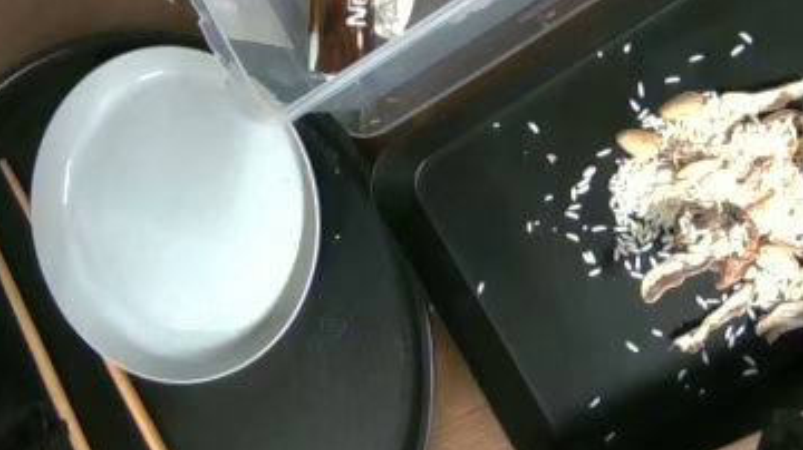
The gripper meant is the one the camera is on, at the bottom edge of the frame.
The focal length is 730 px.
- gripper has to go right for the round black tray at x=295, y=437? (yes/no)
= no
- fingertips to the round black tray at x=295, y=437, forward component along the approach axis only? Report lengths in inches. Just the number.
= 9.2
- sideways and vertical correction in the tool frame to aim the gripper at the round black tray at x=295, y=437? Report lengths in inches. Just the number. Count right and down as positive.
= [-2.5, 8.8]
